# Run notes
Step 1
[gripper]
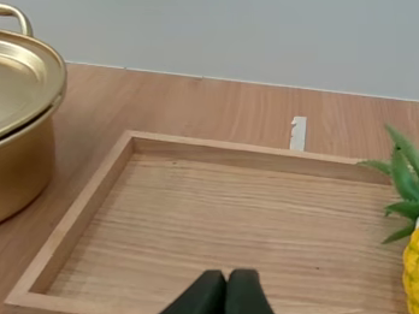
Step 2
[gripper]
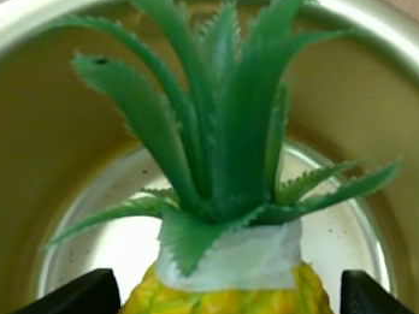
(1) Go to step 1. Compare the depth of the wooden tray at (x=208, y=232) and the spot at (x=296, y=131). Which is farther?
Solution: The spot at (x=296, y=131) is more distant.
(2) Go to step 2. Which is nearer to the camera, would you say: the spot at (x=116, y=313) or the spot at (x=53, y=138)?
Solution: Closer: the spot at (x=116, y=313)
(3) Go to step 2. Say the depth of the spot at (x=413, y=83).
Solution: Approximately 11.5 cm.
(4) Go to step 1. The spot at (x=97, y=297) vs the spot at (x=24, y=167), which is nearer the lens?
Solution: The spot at (x=97, y=297) is closer to the camera.
